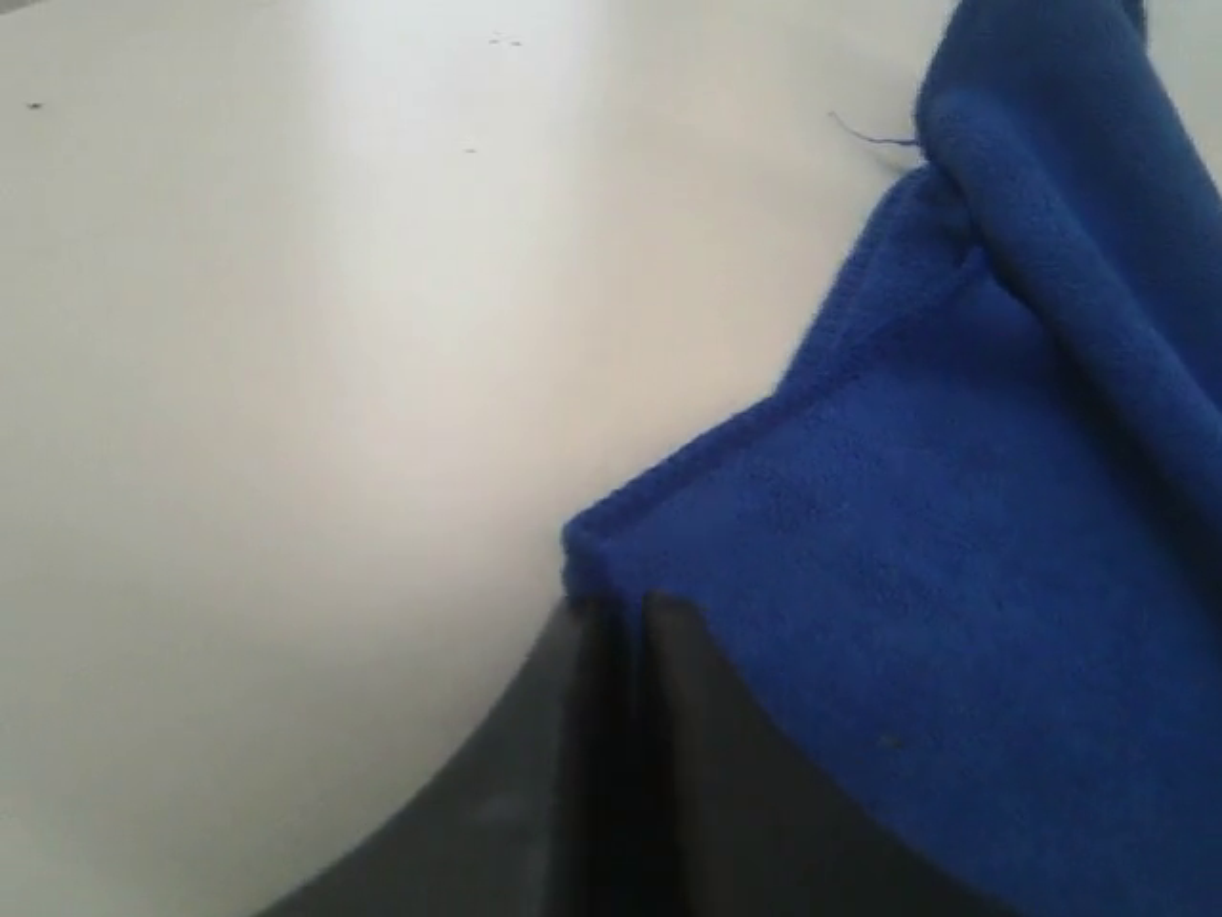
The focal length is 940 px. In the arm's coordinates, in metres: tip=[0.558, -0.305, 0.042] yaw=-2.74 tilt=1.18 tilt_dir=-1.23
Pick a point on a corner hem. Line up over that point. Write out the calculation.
Corner hem: at (583, 545)
Where the gripper would land: (598, 740)
Gap right in the image ≈ -0.003 m
Gap up in the image ≈ 0.033 m
Image right, in the arm's axes = (cos(yaw), sin(yaw)) = (cos(-2.74), sin(-2.74)) = (-0.920, -0.391)
Image up, in the arm's axes = (-sin(yaw), cos(yaw)) = (0.391, -0.920)
Move = gap right × image right + gap up × image up = -0.003 × (-0.920, -0.391) + 0.033 × (0.391, -0.920) = (0.016, -0.029) m
Target = tip + move = (0.558, -0.305) + (0.016, -0.029) = (0.574, -0.334) m
Length of the move = √(0.016² + (-0.029)²) = 0.033 m
Already lined up (within 0.02 m)? 0.033 ≥ 0.02, so no
